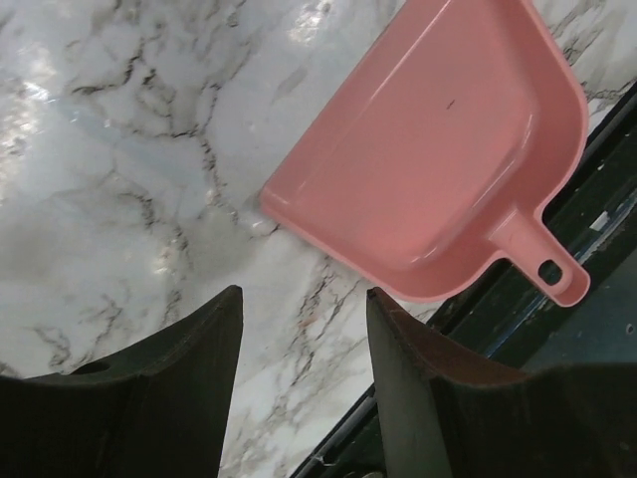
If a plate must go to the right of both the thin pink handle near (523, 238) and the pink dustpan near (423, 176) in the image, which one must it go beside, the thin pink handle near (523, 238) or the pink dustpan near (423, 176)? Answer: The thin pink handle.
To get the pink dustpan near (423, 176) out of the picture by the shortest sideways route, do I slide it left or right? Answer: Right.
